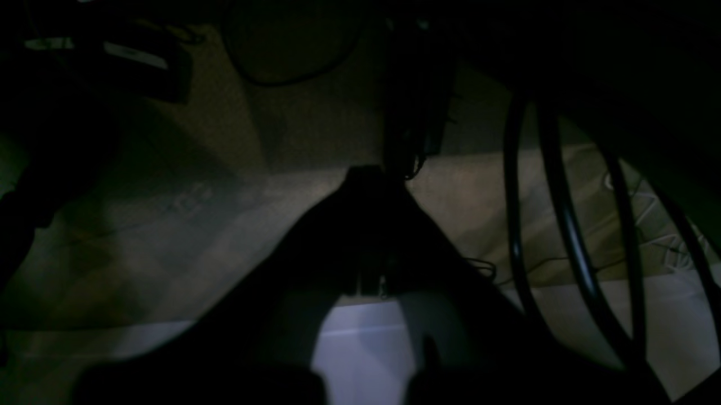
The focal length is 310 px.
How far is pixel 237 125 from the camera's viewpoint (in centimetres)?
23.4

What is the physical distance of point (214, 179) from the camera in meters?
0.262

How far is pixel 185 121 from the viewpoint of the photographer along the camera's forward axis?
0.752ft

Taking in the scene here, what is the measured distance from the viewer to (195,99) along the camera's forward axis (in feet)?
0.720

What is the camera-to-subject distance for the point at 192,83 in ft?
0.695

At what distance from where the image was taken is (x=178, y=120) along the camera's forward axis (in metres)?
0.228

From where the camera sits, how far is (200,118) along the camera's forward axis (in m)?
0.229

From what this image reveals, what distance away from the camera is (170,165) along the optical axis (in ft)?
0.823

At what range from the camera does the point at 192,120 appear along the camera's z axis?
0.752 ft
